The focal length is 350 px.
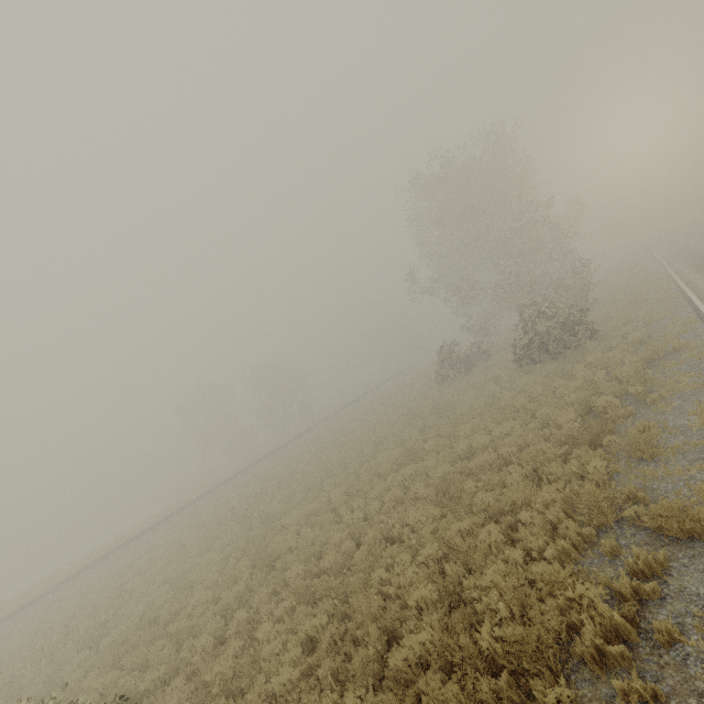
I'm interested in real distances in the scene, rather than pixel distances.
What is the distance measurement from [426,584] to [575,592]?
293 cm

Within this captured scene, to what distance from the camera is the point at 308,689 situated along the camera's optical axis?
6320mm

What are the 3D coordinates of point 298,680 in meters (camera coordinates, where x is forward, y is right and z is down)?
(6.59, -1.00, 6.14)

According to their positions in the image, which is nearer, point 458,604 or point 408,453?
point 458,604

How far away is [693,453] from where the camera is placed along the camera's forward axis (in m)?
7.05

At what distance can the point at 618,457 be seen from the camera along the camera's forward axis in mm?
8172

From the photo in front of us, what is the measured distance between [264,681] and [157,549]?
1835cm

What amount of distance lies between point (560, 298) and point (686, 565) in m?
26.8

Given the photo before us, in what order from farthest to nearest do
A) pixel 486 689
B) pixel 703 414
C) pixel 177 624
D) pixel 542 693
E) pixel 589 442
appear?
pixel 177 624, pixel 589 442, pixel 703 414, pixel 486 689, pixel 542 693

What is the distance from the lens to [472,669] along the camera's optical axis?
15.3 ft

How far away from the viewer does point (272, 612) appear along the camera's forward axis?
914 centimetres

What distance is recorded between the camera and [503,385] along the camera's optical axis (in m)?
17.9

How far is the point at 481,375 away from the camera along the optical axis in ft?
77.2

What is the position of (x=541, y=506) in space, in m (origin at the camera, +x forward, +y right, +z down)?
(7.60, 4.10, 3.34)

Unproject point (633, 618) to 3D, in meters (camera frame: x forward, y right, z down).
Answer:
(4.50, 3.60, 3.41)

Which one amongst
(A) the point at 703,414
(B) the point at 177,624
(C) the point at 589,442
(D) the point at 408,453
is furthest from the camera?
(D) the point at 408,453

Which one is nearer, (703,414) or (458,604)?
(458,604)

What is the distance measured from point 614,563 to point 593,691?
81.5 inches

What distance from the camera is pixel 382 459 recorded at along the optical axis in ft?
55.3

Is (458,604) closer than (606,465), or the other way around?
(458,604)

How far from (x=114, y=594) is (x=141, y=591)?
1.91 metres
